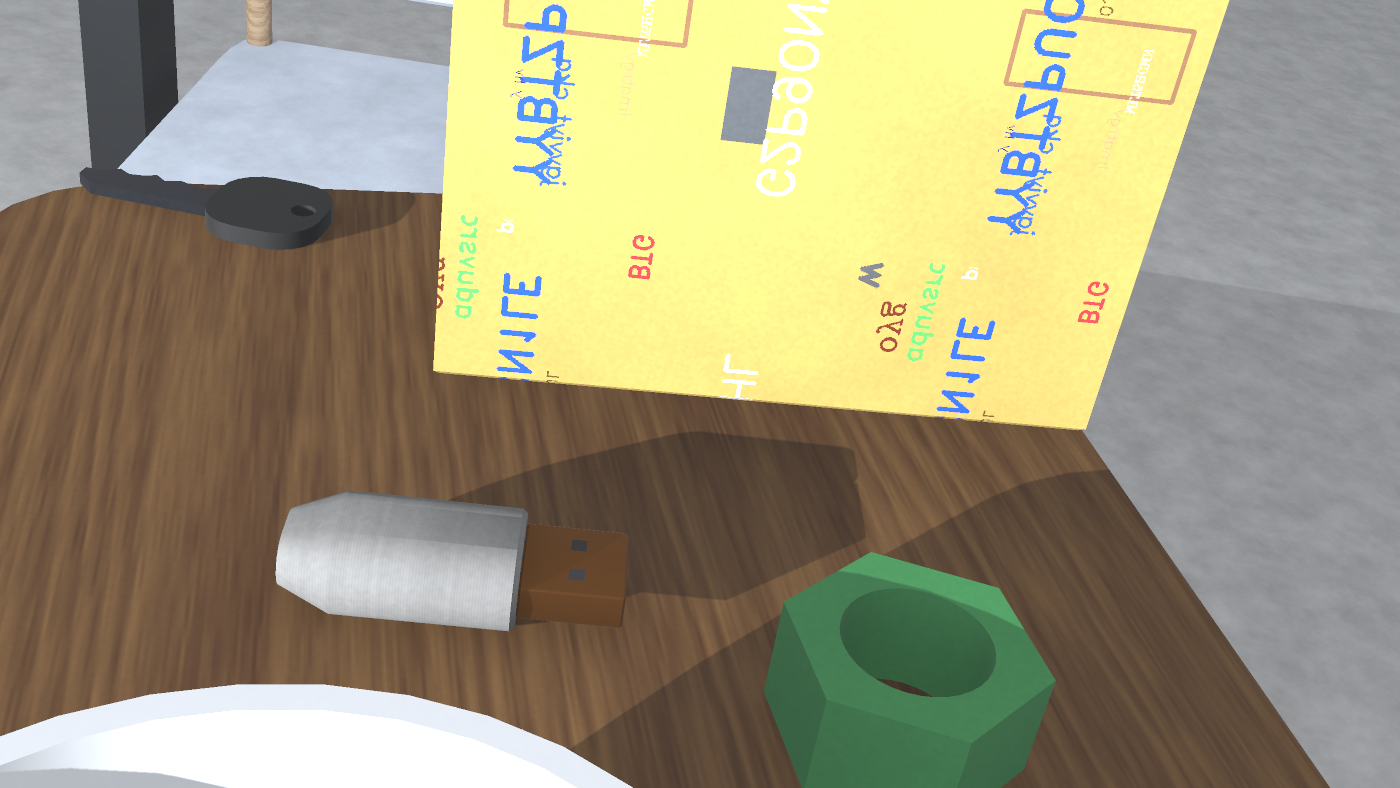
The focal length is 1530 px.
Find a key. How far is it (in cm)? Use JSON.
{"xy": [229, 206], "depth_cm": 24.4}
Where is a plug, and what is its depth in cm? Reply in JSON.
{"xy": [449, 563], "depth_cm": 16.8}
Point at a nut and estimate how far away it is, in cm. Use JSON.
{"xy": [919, 651], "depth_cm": 17.4}
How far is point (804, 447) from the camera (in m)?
0.215
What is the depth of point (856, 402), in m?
0.223
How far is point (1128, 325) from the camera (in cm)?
245.7
